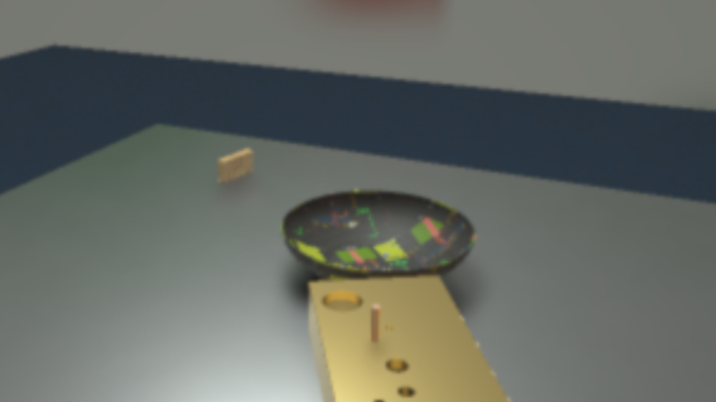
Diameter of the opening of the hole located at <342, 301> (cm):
3
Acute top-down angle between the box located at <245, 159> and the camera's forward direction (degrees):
34
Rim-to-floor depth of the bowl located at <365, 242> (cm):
4
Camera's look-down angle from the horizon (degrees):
23
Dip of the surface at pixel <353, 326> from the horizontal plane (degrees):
0
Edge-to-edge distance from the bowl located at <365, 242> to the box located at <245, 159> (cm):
20
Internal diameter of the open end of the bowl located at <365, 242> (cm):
18
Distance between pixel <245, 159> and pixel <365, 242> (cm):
26
